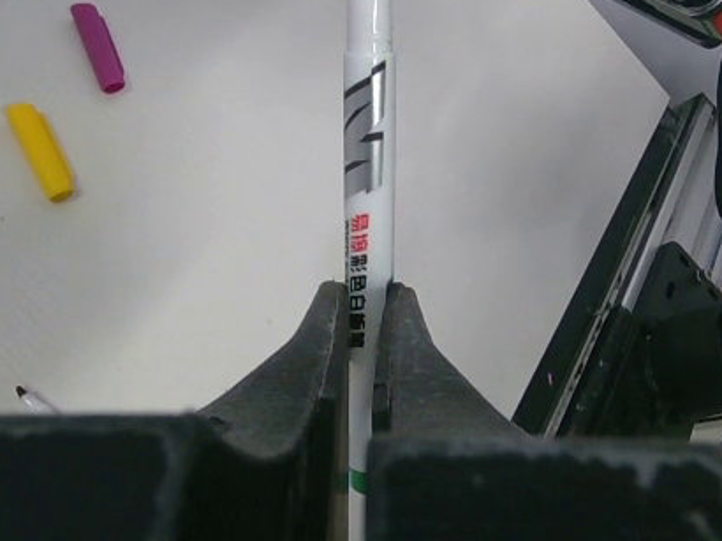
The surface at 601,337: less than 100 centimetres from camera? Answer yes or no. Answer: Yes.
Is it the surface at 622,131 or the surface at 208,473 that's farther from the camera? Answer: The surface at 622,131.
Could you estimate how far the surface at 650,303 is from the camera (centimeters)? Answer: About 45.6 centimetres.
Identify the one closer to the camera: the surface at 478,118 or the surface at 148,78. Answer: The surface at 148,78.
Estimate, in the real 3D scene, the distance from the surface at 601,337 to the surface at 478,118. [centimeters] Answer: About 16.1 centimetres.
